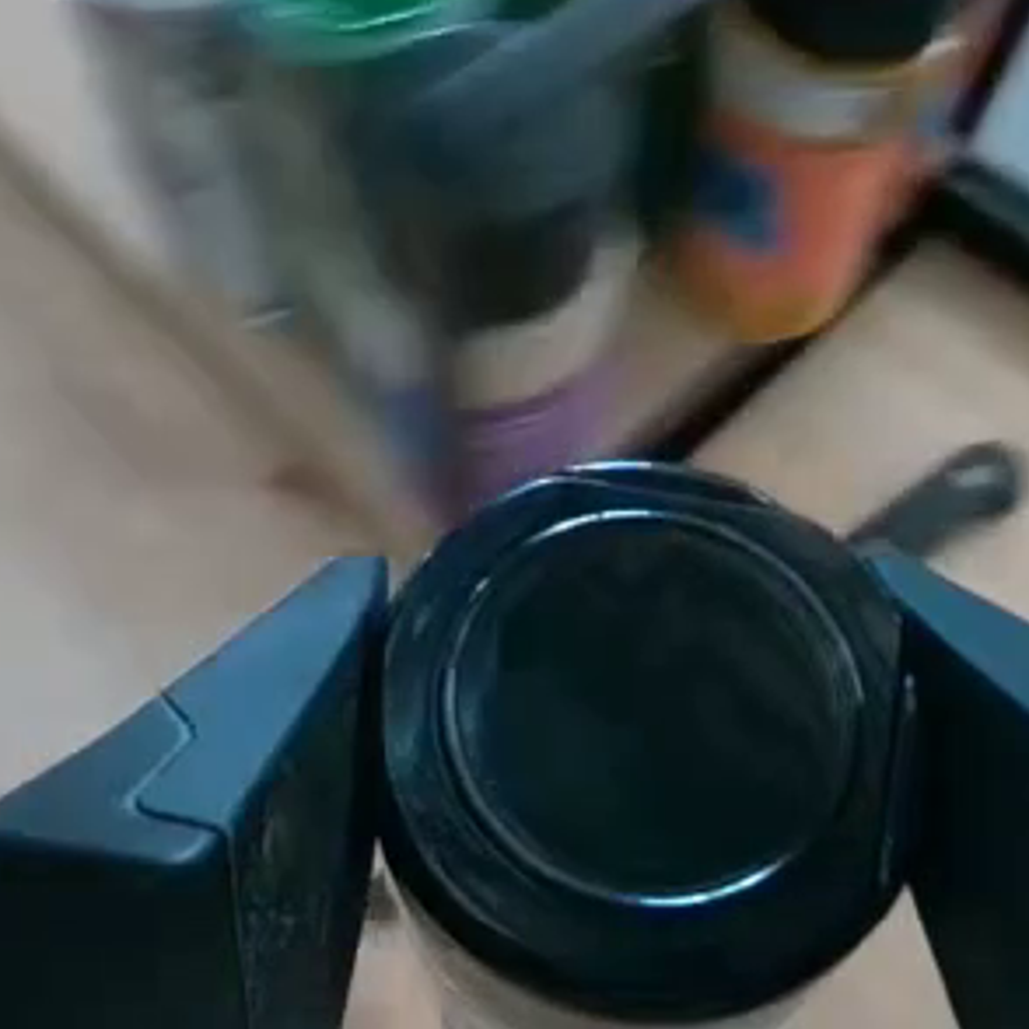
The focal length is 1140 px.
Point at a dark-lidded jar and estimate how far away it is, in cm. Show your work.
Pixel: (638, 691)
Opposite edges: (379, 743), (904, 743)
Apparent span = 904 - 379 = 525 px
Real span: about 3.9 cm
Depth = focal length * real span / apparent span = 1140 * 3.9 / 525 = 8.5 cm
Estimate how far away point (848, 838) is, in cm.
8.2
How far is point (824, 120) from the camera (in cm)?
22.5
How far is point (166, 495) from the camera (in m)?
0.31
